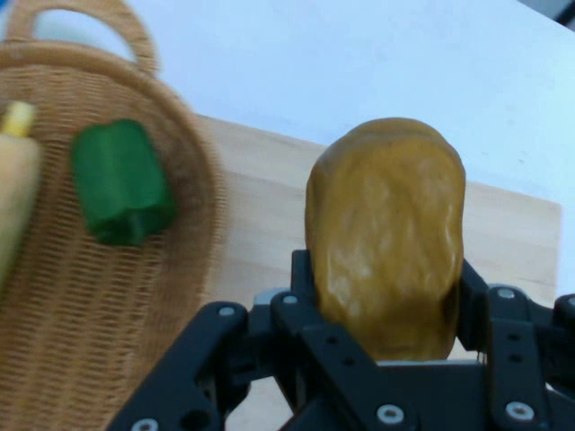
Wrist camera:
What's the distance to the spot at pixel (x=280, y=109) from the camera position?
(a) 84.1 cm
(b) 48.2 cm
b
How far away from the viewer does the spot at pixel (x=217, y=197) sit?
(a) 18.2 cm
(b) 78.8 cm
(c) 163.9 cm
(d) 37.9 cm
d
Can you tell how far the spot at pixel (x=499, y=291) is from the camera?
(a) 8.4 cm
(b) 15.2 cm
b
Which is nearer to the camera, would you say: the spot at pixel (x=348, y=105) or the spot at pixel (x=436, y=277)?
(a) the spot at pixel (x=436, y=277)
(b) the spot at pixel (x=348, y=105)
a
